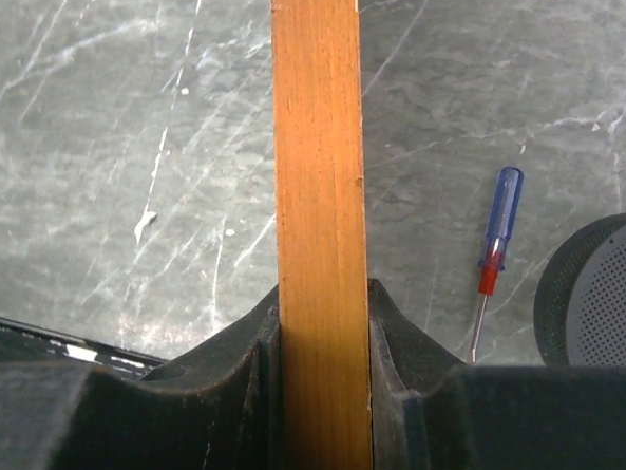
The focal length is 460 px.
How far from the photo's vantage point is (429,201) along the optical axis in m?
0.429

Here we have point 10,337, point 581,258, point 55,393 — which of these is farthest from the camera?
point 10,337

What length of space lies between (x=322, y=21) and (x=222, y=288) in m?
0.377

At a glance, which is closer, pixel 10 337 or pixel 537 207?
pixel 537 207

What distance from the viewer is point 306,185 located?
0.098 m

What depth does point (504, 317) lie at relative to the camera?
0.424 metres

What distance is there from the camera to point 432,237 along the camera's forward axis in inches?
16.89

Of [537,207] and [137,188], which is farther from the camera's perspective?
[137,188]

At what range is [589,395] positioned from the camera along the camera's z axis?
31 mm

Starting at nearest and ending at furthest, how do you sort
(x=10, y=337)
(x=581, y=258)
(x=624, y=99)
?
(x=581, y=258), (x=624, y=99), (x=10, y=337)

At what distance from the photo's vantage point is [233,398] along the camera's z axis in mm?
66

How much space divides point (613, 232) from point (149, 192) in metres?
0.423

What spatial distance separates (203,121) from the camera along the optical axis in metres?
0.447

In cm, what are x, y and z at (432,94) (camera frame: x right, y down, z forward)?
(11.4, -13.4, 42.8)

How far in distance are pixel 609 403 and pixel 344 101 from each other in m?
0.076

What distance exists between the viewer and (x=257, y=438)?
0.081m

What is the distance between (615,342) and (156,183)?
1.412 feet

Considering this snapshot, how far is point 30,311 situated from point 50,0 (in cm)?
30.2

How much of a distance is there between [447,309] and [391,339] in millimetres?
359

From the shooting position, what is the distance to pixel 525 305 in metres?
0.423

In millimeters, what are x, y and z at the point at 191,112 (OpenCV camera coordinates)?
(-116, -118, 448)

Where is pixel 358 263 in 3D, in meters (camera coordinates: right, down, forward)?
(0.010, 0.006, 0.099)
